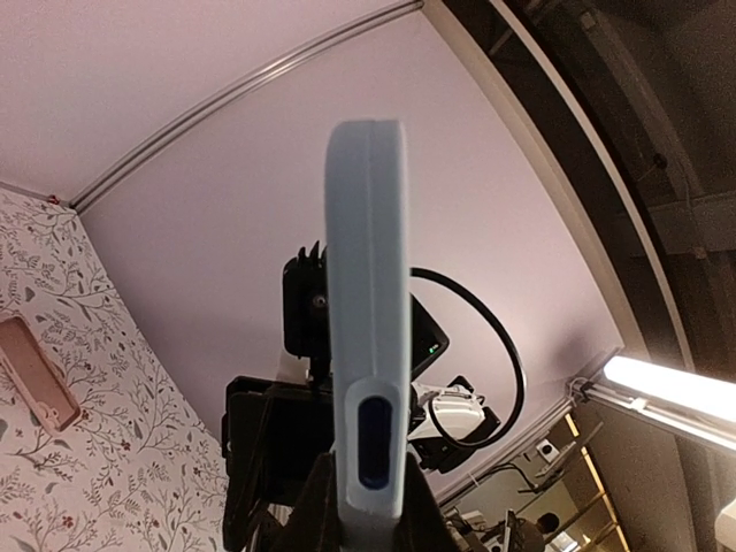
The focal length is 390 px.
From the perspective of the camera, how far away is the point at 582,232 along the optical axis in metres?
2.451

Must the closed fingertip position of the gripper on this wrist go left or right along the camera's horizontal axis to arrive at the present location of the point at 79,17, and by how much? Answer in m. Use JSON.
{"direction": "left", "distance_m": 0.357}

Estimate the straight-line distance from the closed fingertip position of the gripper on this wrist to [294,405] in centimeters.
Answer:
10.0

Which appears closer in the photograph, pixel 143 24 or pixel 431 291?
pixel 143 24

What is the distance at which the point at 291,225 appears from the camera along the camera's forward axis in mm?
784

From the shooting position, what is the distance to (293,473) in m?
0.188

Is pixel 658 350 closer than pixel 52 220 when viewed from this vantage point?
No

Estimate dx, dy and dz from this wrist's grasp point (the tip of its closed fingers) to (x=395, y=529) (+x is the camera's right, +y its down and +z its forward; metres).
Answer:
(0.005, -0.005, -0.034)

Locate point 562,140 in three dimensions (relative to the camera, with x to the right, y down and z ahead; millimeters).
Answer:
(1309, -856, 2274)

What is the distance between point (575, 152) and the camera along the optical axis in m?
2.238

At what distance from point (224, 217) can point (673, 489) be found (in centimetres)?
444.5

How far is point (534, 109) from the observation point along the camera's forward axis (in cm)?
232.5

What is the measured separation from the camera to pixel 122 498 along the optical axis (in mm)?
354

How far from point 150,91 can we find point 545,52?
1.940 metres

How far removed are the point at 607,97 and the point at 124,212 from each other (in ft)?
8.312

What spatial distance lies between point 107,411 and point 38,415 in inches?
5.58

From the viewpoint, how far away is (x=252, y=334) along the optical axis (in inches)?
30.29

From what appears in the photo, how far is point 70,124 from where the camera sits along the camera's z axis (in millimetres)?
491

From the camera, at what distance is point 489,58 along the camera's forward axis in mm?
2336

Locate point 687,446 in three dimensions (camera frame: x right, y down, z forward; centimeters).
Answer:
(276.8, 151.5, 233.9)

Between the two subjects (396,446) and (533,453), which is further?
(533,453)

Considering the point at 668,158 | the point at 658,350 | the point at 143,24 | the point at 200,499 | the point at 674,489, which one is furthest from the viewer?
the point at 674,489

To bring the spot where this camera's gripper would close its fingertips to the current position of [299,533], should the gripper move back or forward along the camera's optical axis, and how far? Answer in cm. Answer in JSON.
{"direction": "back", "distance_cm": 3.6}

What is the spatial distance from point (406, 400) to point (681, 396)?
2.478ft

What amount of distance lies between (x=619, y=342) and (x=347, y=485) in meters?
1.089

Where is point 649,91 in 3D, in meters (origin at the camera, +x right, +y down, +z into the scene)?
(1.612, -1.015, 1.660)

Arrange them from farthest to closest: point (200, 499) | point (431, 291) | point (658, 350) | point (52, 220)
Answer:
point (658, 350), point (431, 291), point (52, 220), point (200, 499)
